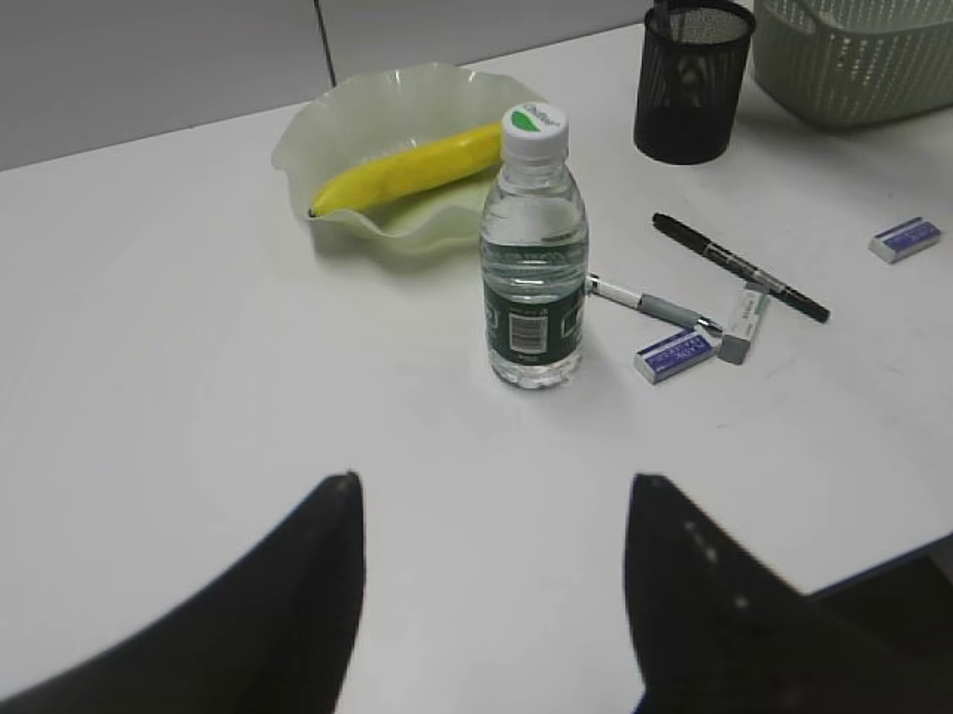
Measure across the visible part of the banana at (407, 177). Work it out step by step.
Real size ≈ 3.2 cm
Edge pixels: (399, 151), (412, 193)
Size in the image = sqrt((412 - 399)^2 + (193 - 151)^2) = 44 px
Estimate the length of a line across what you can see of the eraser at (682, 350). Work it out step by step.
Real size ≈ 4.9 cm
Edge pixels: (638, 371), (708, 338)
Size in the image = sqrt((708 - 638)^2 + (371 - 338)^2) = 77 px
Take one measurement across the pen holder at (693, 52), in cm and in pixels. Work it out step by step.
Real size ≈ 7.3 cm
Edge pixels: (641, 76), (740, 86)
Size in the image = sqrt((740 - 641)^2 + (86 - 76)^2) = 100 px
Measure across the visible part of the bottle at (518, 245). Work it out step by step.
Real size ≈ 5.5 cm
Edge pixels: (481, 245), (587, 245)
Size in the image = 587 - 481 = 106 px
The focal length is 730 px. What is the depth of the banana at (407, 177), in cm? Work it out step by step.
Depth = focal length * real size / size in the image = 730 * 3.2 / 44 = 53.1 cm
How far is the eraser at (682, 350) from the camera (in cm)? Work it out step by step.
Depth = focal length * real size / size in the image = 730 * 4.9 / 77 = 46.5 cm
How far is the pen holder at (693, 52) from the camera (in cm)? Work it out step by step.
Depth = focal length * real size / size in the image = 730 * 7.3 / 100 = 53.3 cm
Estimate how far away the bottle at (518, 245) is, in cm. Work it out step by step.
Depth = focal length * real size / size in the image = 730 * 5.5 / 106 = 37.9 cm
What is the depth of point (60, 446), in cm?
43.8
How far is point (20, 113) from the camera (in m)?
0.616
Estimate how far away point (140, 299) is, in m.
0.522
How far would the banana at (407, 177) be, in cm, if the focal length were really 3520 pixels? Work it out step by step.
Depth = focal length * real size / size in the image = 3520 * 3.2 / 44 = 256.0 cm
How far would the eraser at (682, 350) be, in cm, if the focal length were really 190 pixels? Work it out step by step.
Depth = focal length * real size / size in the image = 190 * 4.9 / 77 = 12.1 cm
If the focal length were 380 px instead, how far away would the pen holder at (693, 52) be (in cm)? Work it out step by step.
Depth = focal length * real size / size in the image = 380 * 7.3 / 100 = 27.7 cm
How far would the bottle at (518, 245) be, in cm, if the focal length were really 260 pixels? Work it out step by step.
Depth = focal length * real size / size in the image = 260 * 5.5 / 106 = 13.5 cm
